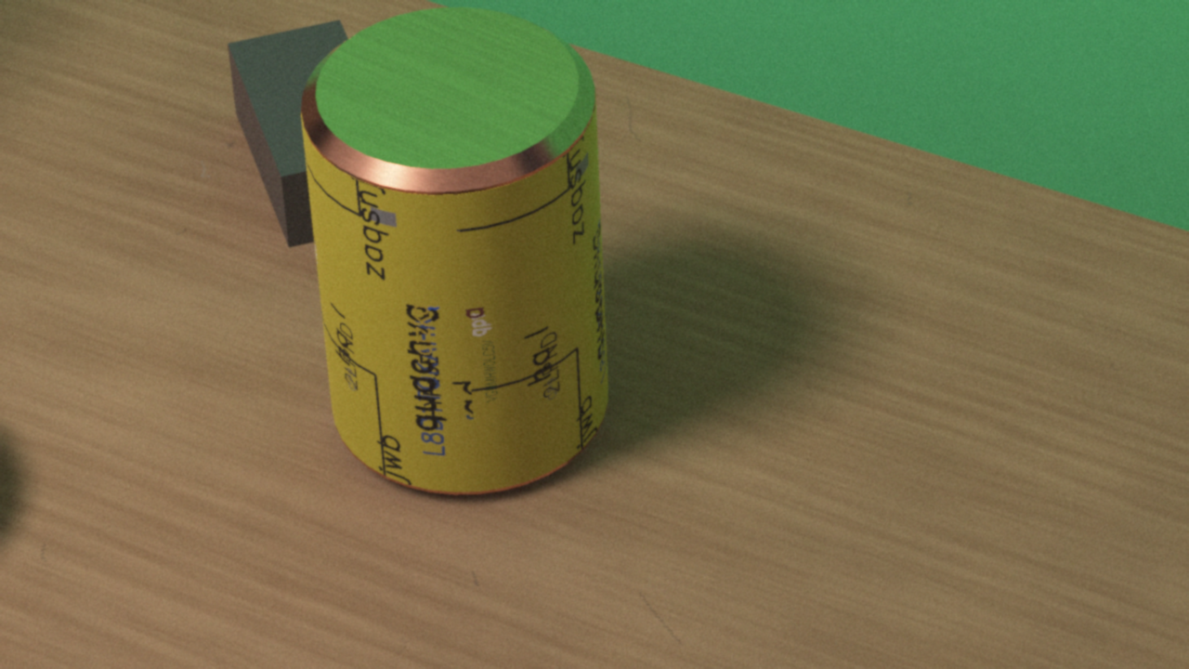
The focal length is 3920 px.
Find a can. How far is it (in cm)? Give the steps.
Pixel: (459, 248)
Opposite edges: (316, 257), (601, 245)
Size in pixels = √((601 − 316)² + (257 − 245)²) = 285 px
Physical size ≈ 7.3 cm
Distance = focal length × physical size / size in pixels = 3920 × 7.3 / 285 = 100.4 cm
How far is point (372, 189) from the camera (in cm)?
96.1
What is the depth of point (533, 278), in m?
0.982
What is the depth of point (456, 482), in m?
1.021
